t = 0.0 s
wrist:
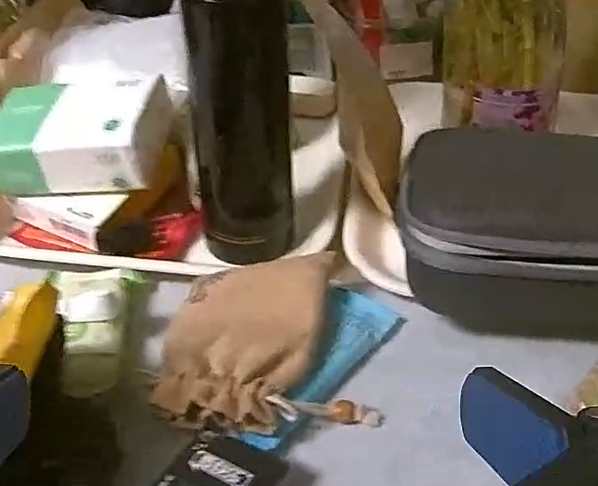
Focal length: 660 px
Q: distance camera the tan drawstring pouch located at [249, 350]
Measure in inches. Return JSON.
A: {"estimate_in": 14.2}
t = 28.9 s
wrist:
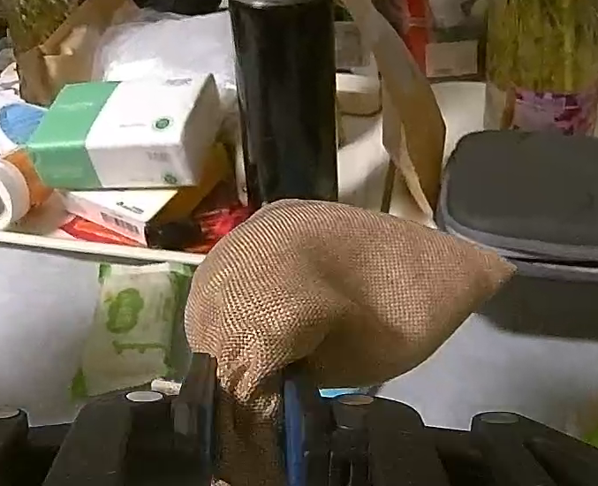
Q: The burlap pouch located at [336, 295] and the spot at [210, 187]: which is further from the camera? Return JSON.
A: {"estimate": "spot at [210, 187]"}
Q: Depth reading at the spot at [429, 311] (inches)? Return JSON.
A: {"estimate_in": 5.6}
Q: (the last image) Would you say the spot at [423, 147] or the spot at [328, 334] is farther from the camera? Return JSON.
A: {"estimate": "spot at [423, 147]"}
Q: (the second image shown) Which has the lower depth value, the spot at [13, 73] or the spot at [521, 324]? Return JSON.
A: {"estimate": "spot at [521, 324]"}
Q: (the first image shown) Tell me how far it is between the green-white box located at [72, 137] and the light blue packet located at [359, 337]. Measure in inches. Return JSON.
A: {"estimate_in": 9.2}
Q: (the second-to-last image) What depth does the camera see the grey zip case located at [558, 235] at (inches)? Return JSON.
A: {"estimate_in": 13.4}
